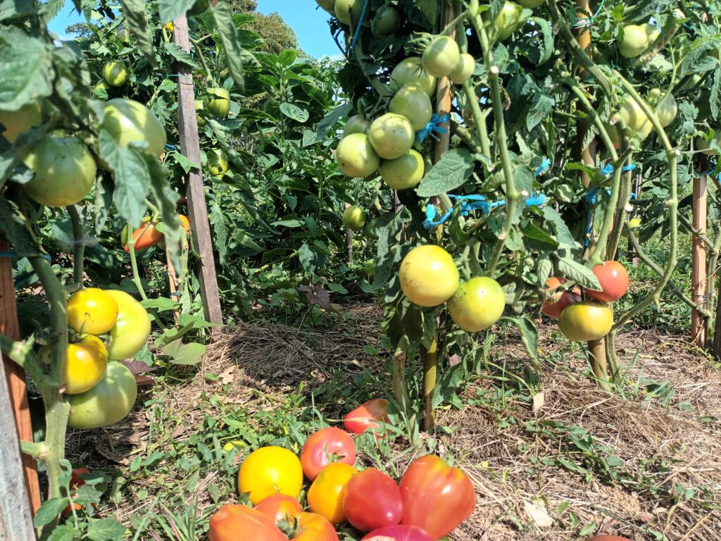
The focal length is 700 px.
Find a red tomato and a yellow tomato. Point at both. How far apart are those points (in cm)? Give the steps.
Red tomato: at (372, 501), depth ~ 80.3 cm
Yellow tomato: at (270, 474), depth ~ 87.5 cm
Offset across the image ~ 12.7 cm
Depth offset = 87.5 - 80.3 = 7.2 cm
Straight-line distance = sqrt(offset across the image**2 + depth offset**2) = sqrt(12.7**2 + 7.2**2) = 14.6 cm
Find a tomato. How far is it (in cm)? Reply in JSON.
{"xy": [60, 171], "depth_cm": 62.9}
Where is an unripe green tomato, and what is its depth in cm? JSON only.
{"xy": [412, 106], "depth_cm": 83.4}
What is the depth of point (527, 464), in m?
0.98
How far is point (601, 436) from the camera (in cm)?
102.4
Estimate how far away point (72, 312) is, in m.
0.72
